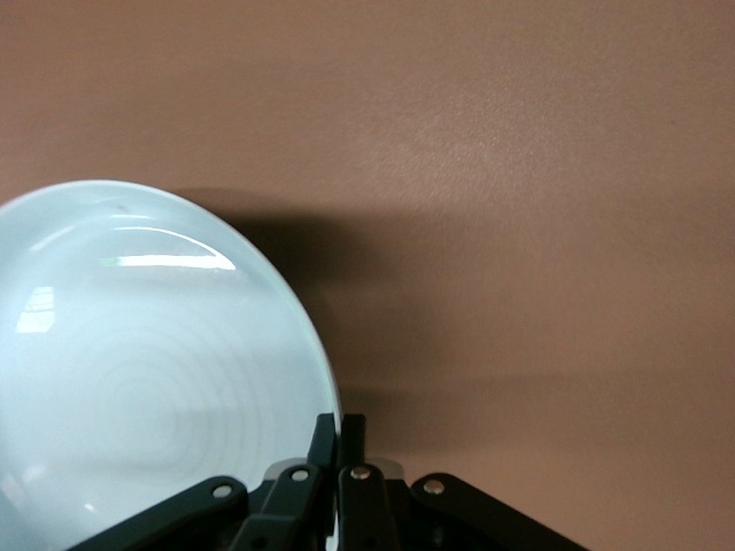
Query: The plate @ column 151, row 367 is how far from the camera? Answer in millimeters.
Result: 184 millimeters
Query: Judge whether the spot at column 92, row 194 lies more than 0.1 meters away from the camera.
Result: yes
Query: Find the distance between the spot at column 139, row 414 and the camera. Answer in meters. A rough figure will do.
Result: 0.19 meters
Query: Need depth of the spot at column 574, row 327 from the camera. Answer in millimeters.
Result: 185 millimeters
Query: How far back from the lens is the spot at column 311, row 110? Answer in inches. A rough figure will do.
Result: 7 inches
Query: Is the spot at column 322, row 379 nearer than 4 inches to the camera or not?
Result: no
